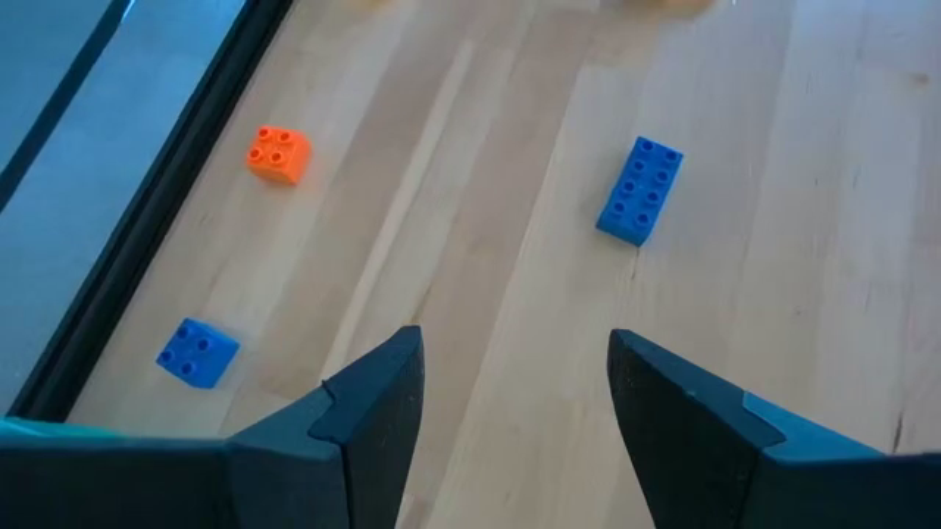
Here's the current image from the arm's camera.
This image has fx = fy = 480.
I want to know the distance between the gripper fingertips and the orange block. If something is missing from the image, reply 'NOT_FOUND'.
28.0 centimetres, roughly.
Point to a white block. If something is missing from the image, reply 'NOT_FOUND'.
NOT_FOUND
